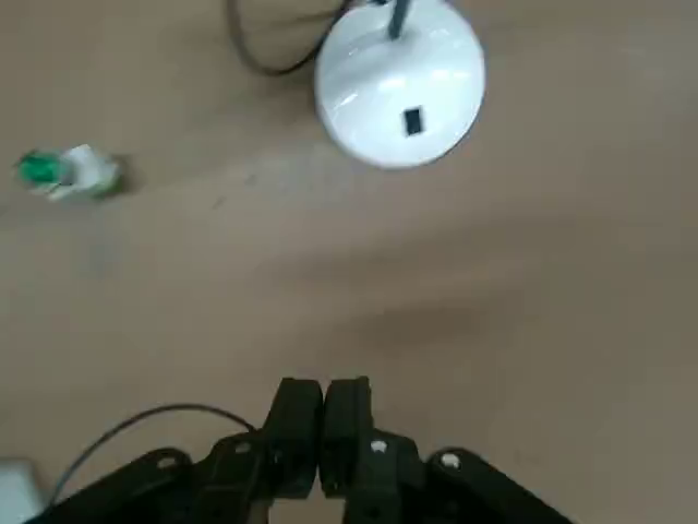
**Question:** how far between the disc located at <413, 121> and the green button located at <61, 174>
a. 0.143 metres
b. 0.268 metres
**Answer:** b. 0.268 metres

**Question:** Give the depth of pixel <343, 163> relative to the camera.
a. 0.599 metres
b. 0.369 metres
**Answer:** b. 0.369 metres

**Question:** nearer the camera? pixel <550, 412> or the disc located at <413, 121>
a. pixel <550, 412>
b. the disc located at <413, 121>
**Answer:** b. the disc located at <413, 121>

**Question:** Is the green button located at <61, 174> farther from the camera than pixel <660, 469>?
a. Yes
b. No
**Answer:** b. No

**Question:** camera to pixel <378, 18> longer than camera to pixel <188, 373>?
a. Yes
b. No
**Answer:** b. No

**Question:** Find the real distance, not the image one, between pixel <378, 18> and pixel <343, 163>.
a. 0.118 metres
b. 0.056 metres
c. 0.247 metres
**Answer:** a. 0.118 metres

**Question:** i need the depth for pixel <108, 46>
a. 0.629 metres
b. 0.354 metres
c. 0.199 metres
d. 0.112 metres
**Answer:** b. 0.354 metres

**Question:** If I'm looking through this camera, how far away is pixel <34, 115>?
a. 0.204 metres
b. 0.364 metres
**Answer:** b. 0.364 metres

